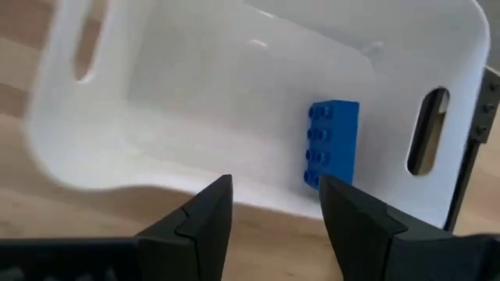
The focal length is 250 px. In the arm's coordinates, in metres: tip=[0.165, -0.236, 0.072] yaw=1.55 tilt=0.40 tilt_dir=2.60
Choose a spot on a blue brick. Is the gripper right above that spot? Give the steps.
Blue brick: at (332, 144)
Where the gripper would land: (244, 163)
Gap right in the picture ≈ 0.058 m
Gap up in the picture ≈ 0.015 m
Picture right, in the arm's axes = (cos(yaw), sin(yaw)) = (cos(1.55), sin(1.55)) = (0.021, 1.000)
Picture up, in the arm's axes = (-sin(yaw), cos(yaw)) = (-1.000, 0.021)
Move = gap right × picture right + gap up × picture up = 0.058 × (0.021, 1.000) + 0.015 × (-1.000, 0.021) = (-0.014, 0.058) m
Goal = tip + move = (0.165, -0.236) + (-0.014, 0.058) = (0.151, -0.178) m
Length of the move = √((-0.014)² + 0.058²) = 0.060 m
Lined up (within 0.02 m)? 0.060 ≥ 0.02, so no
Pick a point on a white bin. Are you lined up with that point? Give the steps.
White bin: at (258, 86)
Where the gripper would land: (244, 163)
Gap right in the picture ≈ 0.011 m
Gap up in the picture ≈ 0.059 m
Picture right, in the arm's axes = (cos(yaw), sin(yaw)) = (cos(1.55), sin(1.55)) = (0.021, 1.000)
Picture up, in the arm's axes = (-sin(yaw), cos(yaw)) = (-1.000, 0.021)
Move = gap right × picture right + gap up × picture up = 0.011 × (0.021, 1.000) + 0.059 × (-1.000, 0.021) = (-0.059, 0.012) m
Goal = tip + move = (0.165, -0.236) + (-0.059, 0.012) = (0.106, -0.224) m
Length of the move = √((-0.059)² + 0.012²) = 0.060 m
Lined up (within 0.02 m)? 0.060 ≥ 0.02, so no
